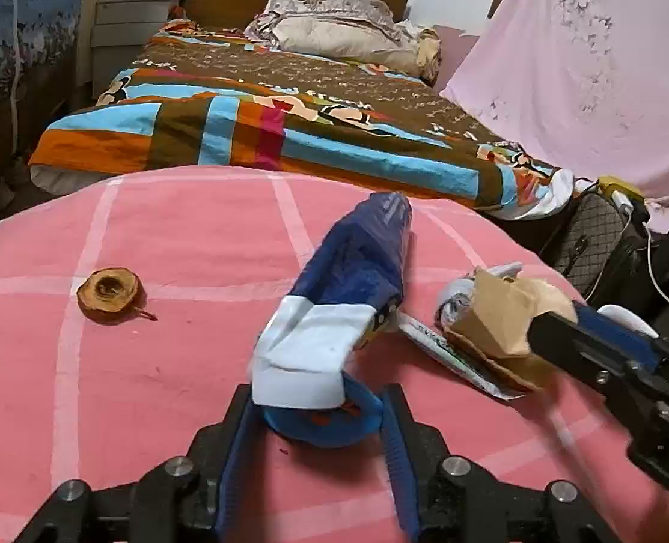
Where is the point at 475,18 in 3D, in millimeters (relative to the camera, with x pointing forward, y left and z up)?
(1583, -790, 1417)

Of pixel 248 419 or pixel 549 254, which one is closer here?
pixel 248 419

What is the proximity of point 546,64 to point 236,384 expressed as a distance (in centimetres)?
170.3

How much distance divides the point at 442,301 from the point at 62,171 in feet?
1.677

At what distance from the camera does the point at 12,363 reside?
96 millimetres

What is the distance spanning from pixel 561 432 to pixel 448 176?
0.592 meters

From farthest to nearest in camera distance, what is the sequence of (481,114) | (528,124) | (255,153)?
(481,114)
(528,124)
(255,153)

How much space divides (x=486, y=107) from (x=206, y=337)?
1719mm

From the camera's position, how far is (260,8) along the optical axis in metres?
1.854

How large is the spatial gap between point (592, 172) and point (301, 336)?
1.408 meters

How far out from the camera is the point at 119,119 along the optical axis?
1.430 ft

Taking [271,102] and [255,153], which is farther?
[271,102]

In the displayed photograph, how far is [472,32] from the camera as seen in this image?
163.1 centimetres

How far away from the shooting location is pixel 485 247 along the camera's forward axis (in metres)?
0.235

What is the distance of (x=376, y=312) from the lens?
105 millimetres

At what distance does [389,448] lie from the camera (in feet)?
0.310

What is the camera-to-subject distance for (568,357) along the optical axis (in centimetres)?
11.5

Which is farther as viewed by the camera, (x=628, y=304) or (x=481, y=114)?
(x=481, y=114)

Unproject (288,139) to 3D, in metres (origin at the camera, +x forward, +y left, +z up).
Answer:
(0.545, 0.069, 0.205)

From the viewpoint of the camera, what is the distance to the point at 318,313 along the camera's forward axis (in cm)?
10.1

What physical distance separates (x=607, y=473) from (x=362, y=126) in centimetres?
68.7

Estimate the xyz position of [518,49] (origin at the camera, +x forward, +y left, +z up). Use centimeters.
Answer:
(131.1, -84.2, 102.9)

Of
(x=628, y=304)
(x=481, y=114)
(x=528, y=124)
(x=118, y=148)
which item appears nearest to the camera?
(x=118, y=148)
